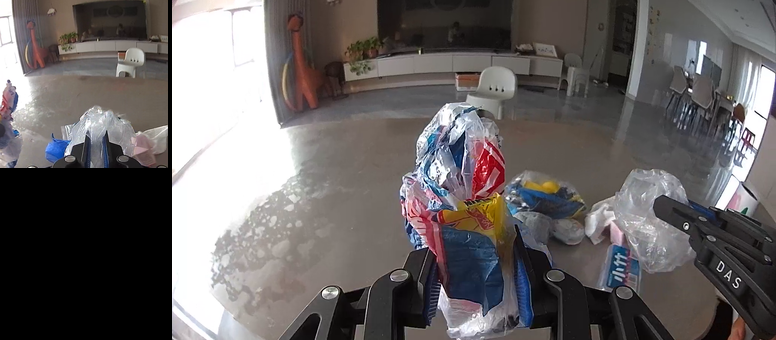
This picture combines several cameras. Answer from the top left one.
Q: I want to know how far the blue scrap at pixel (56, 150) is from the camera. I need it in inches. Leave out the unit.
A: 8.6
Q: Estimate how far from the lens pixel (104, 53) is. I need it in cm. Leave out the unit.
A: 268.2
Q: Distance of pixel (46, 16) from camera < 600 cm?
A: Yes.
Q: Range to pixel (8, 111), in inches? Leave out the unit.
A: 7.1
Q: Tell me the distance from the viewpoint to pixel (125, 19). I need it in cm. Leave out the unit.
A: 226.5
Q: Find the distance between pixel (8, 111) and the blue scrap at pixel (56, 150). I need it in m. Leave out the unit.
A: 0.121
